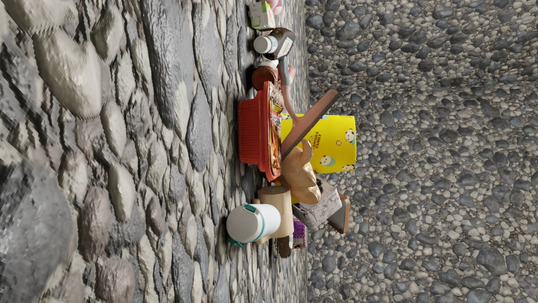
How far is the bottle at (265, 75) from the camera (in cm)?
90.6
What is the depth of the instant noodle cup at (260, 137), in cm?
76.8
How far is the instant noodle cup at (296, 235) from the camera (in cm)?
120.3
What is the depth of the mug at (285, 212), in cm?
89.5
